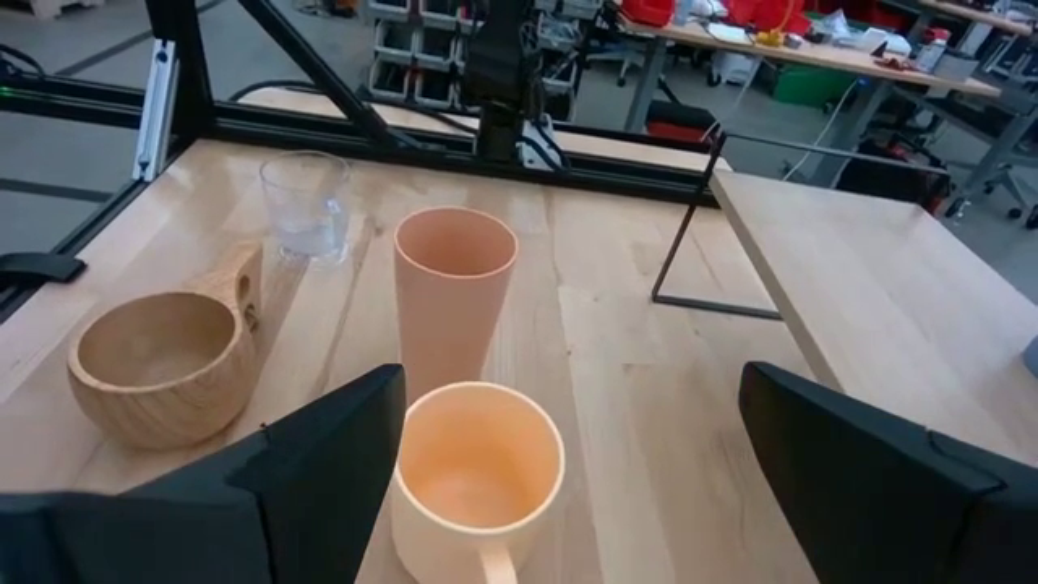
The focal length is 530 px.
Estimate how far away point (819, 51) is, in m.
2.340
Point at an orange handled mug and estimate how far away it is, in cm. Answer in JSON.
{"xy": [480, 461], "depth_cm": 31.9}
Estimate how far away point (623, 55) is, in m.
4.090
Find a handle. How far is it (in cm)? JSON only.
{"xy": [229, 283], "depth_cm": 35.4}
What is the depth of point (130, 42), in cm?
287.9
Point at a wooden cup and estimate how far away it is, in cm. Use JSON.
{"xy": [192, 330], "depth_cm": 35.1}
